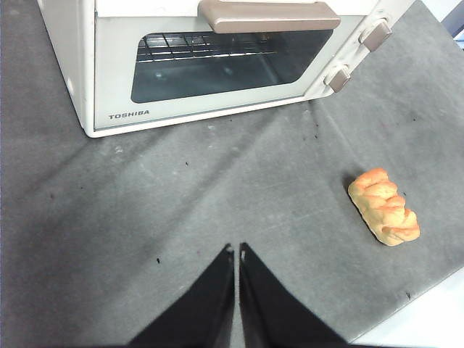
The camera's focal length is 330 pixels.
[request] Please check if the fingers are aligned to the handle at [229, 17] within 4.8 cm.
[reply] no
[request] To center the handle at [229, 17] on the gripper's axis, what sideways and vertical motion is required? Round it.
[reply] To line the gripper up with the handle at [229, 17] in its own frame, it should move 1 cm left and 9 cm up.
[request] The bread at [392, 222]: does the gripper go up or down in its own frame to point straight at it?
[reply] In the end effector's frame, pointing straight at the bread at [392, 222] requires the gripper to move down.
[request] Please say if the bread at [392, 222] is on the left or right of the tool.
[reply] To grasp the bread at [392, 222], the jaws have to slide right.
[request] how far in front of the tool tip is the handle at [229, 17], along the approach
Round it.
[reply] Depth-wise, along the approach, the handle at [229, 17] lies in front of the fingers by 15 cm.
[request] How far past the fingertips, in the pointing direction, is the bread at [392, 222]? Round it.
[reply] The gripper's remaining advance to be level with the bread at [392, 222] is 26 cm.
